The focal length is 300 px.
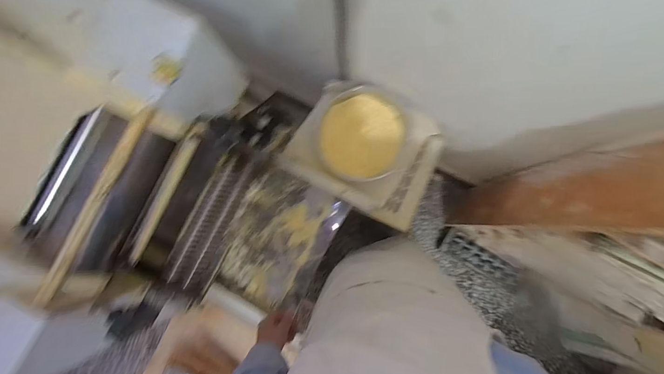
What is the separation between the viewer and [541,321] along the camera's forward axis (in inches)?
50.35

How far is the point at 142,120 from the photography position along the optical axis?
45.7cm

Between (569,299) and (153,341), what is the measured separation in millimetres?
1506

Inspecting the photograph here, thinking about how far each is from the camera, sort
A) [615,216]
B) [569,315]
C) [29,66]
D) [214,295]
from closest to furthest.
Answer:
[615,216] → [29,66] → [214,295] → [569,315]

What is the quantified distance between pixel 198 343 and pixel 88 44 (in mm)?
667

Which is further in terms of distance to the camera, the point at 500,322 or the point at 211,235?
the point at 500,322

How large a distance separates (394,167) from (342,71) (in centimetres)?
30.0

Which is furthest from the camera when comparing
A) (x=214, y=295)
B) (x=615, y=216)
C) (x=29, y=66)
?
(x=214, y=295)

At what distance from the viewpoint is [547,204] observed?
61.2cm

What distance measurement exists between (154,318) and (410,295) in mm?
594

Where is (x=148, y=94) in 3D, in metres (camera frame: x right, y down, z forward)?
(-0.258, -0.130, 0.428)

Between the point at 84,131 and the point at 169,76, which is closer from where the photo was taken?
the point at 169,76

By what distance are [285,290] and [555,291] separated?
3.869 feet

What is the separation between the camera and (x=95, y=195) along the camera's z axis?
0.434 metres

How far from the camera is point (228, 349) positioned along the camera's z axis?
77.8 cm

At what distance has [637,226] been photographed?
392mm

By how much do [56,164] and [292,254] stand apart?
535 mm

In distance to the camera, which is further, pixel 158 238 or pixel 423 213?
pixel 423 213

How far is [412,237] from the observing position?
134.0cm

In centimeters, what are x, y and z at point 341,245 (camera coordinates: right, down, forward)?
(4.2, 25.5, 133.4)

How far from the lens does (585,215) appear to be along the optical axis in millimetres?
485

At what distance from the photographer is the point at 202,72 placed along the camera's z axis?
0.487 metres

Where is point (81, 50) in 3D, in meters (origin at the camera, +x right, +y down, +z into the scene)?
(-0.353, -0.193, 0.428)
